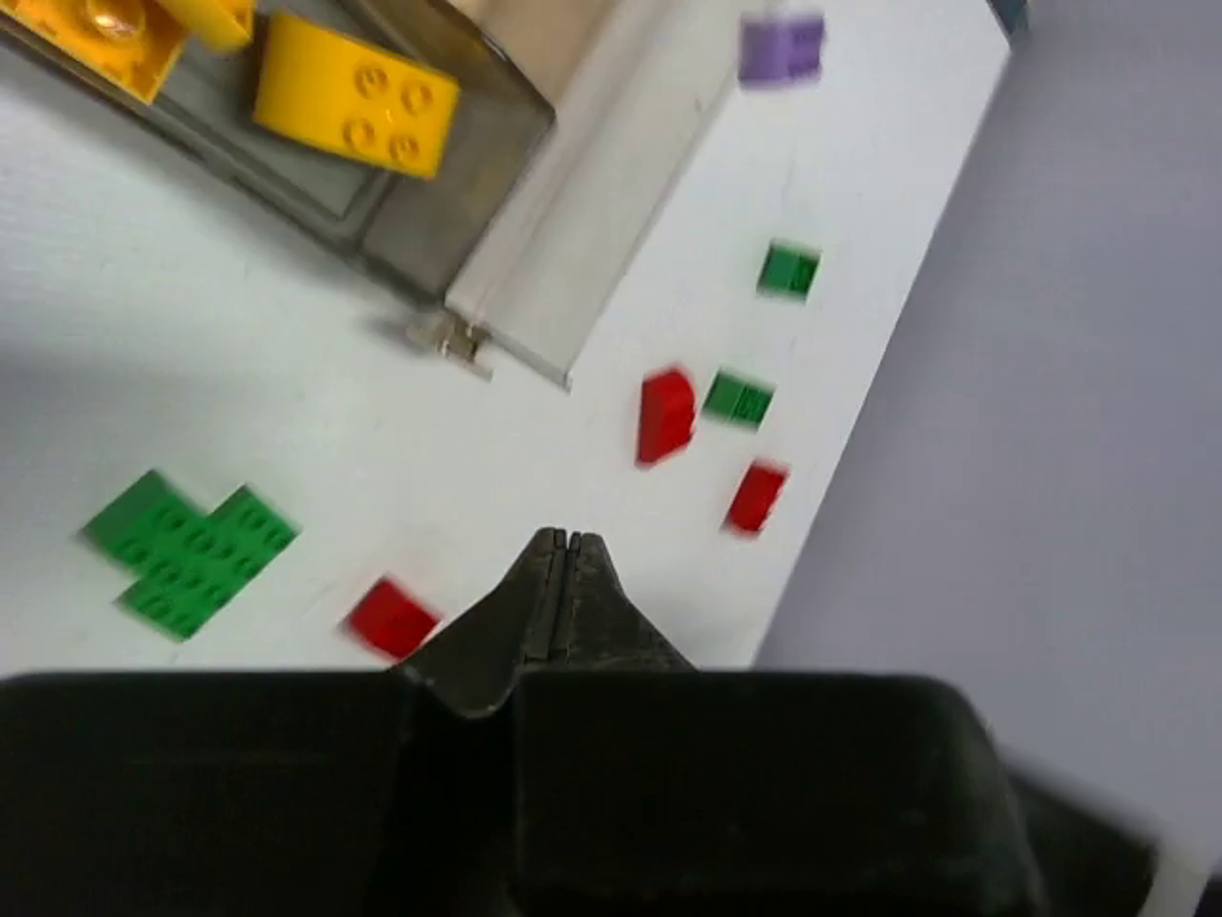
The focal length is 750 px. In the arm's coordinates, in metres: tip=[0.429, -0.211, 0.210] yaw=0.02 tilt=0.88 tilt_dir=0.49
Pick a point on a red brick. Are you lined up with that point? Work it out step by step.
Red brick: at (663, 417)
Spot straight below the gripper: (188, 328)
Offset right in the picture ≈ 0.249 m
Offset up in the picture ≈ -0.119 m
Picture right, in the arm's axes = (cos(yaw), sin(yaw)) = (cos(0.02), sin(0.02)) = (1.000, 0.020)
Picture up, in the arm's axes = (-sin(yaw), cos(yaw)) = (-0.020, 1.000)
Move = offset right × picture right + offset up × picture up = 0.249 × (1.000, 0.020) + (-0.119) × (-0.020, 1.000) = (0.251, -0.114) m
Target = tip + move = (0.429, -0.211) + (0.251, -0.114) = (0.680, -0.325) m
Length of the move = √(0.251² + (-0.114)²) = 0.276 m
Lined up (within 0.02 m)? 0.276 ≥ 0.02, so no
